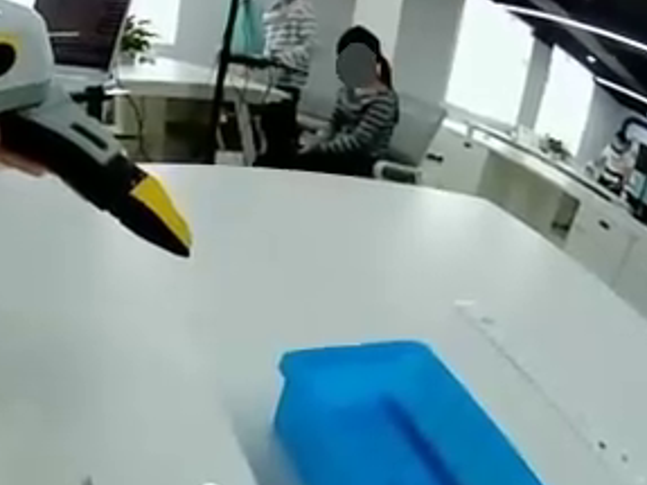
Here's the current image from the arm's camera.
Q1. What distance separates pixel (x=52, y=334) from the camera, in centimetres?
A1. 30.7

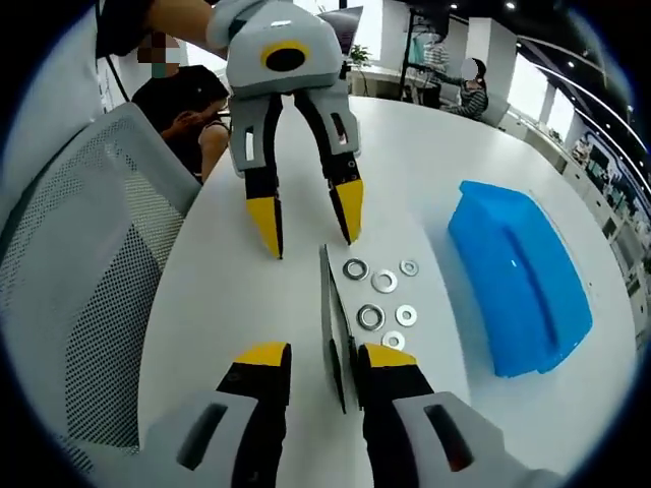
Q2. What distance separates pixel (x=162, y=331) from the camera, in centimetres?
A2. 11.9

